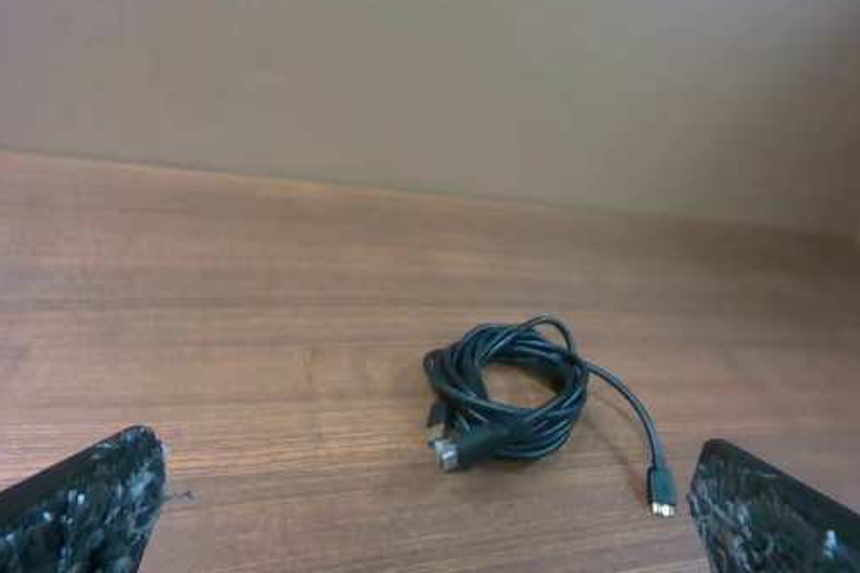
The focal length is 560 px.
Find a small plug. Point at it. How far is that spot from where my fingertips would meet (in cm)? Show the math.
Where the fingertips would meet: at (431, 461), depth: about 9.5 cm
Small plug: at (659, 477), depth: about 34.0 cm
Ahead = object depth - fingertip depth = 34.0 - 9.5 = 24.5 cm
Right of the fingertips: about 13.8 cm
Down from the fingertips: about 9.7 cm
Straight-line distance = sqrt(ahead^2 + right^2 + down^2) = sqrt(24.5^2 + 13.8^2 + 9.7^2) = 29.7 cm
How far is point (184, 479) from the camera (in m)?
0.278
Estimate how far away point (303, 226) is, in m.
0.531
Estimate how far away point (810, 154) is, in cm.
80.6
